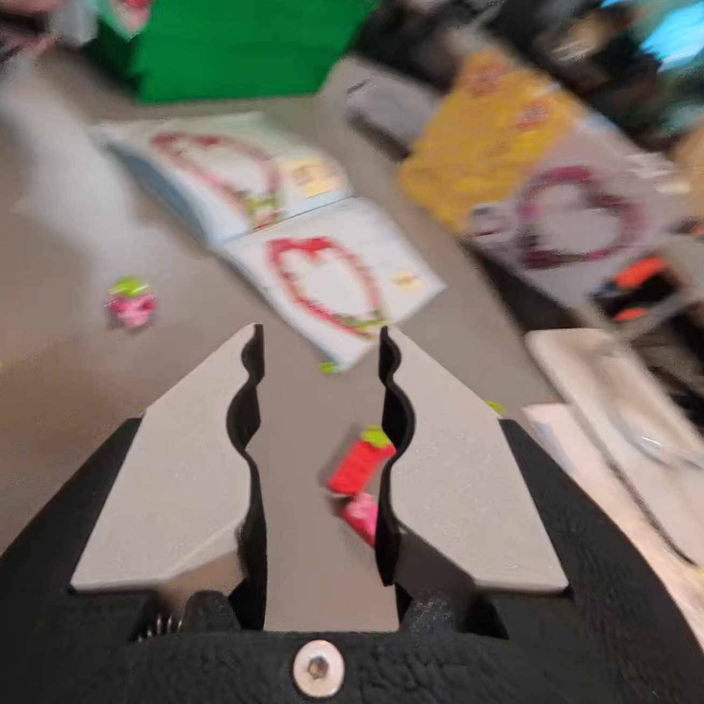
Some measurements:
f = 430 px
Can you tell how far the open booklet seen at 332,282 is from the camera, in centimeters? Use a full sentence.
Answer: The depth of the open booklet seen at 332,282 is 32.8 cm.
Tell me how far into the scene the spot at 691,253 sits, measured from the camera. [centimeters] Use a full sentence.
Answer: The distance between the lens and the spot at 691,253 is 164.0 cm.
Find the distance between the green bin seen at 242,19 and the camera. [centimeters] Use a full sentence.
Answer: The range from the camera to the green bin seen at 242,19 is 36.3 cm.
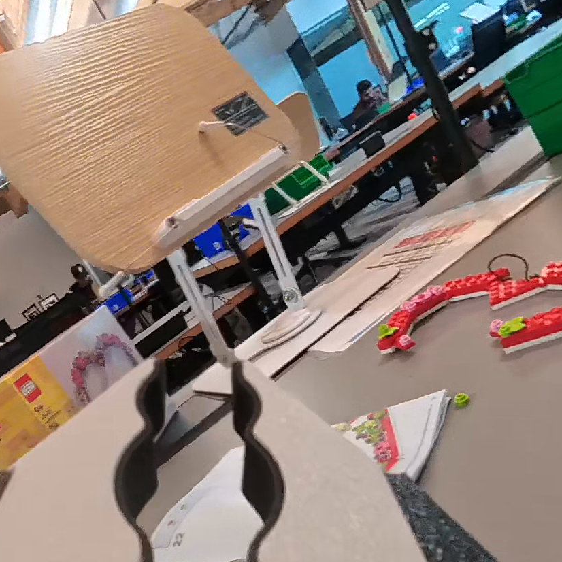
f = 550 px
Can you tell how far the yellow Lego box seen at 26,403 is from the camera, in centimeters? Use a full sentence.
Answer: The depth of the yellow Lego box seen at 26,403 is 39.2 cm.
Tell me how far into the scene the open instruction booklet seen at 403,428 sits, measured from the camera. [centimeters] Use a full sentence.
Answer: The distance between the lens and the open instruction booklet seen at 403,428 is 30.8 cm.
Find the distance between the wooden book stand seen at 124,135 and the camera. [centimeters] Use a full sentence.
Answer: The range from the camera to the wooden book stand seen at 124,135 is 56.5 cm.
